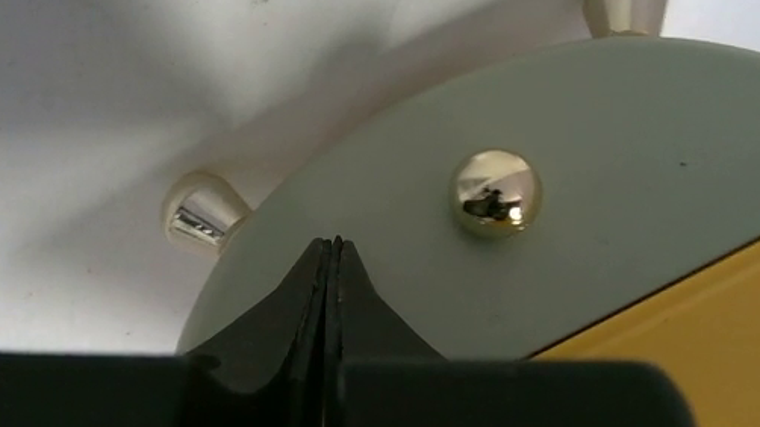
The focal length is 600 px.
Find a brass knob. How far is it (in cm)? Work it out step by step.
Pixel: (495, 188)
Endpoints: (451, 194), (541, 194)
Size in the image = 541 - 451 = 90 px
Real size ~ 2.1 cm
Distance = focal length * real size / size in the image = 600 * 2.1 / 90 = 14.0 cm
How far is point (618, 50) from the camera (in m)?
0.155
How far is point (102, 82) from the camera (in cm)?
14.3
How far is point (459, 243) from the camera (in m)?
0.142
